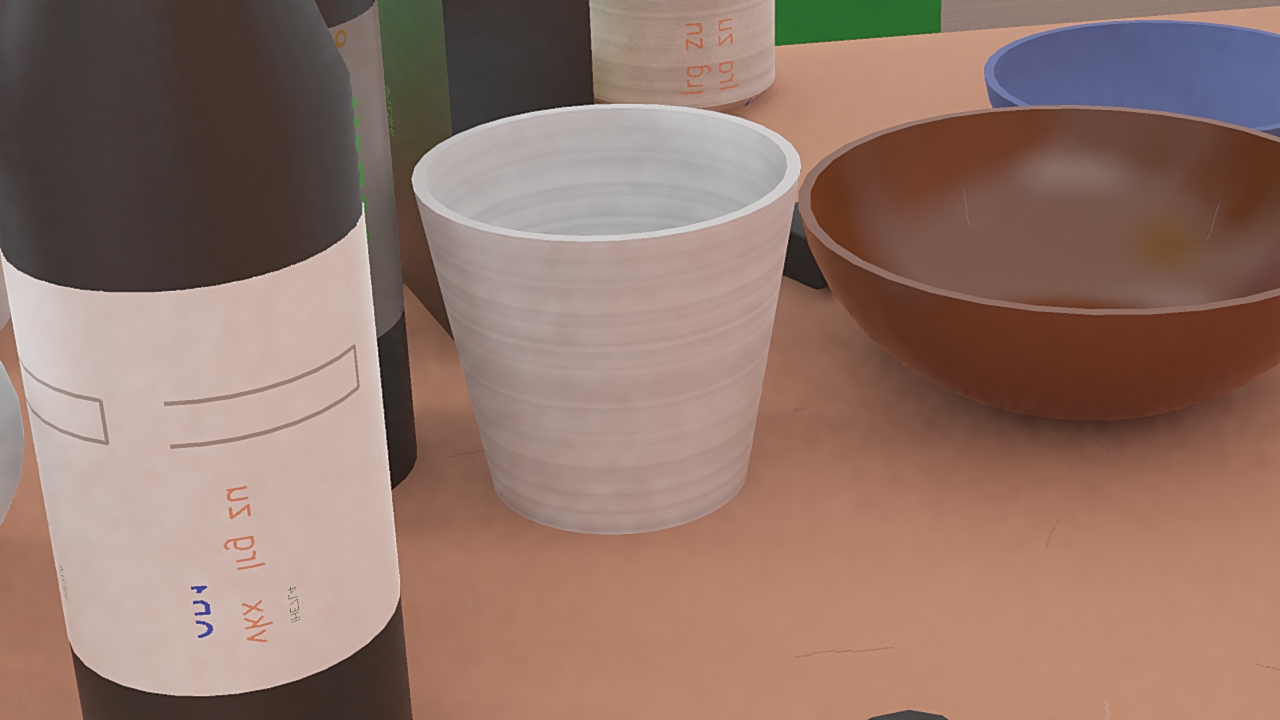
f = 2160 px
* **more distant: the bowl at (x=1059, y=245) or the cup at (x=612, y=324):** The bowl
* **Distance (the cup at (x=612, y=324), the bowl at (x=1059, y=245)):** 0.19m
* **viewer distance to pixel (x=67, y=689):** 0.44m
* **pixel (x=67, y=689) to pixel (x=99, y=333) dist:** 0.13m
